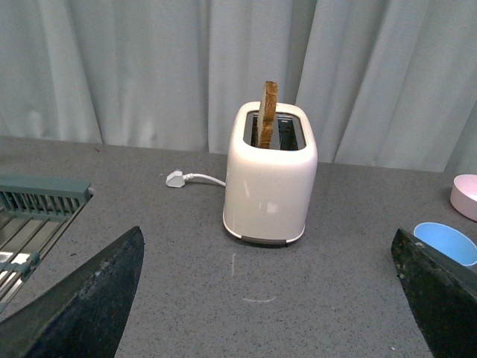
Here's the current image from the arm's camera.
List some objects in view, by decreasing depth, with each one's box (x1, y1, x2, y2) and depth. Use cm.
green dish rack: [0, 175, 91, 313], 59.5 cm
pink bowl: [450, 175, 477, 222], 56.8 cm
blue bowl: [414, 222, 477, 268], 42.8 cm
white toaster: [223, 101, 318, 245], 41.6 cm
bread slice: [257, 81, 278, 149], 38.9 cm

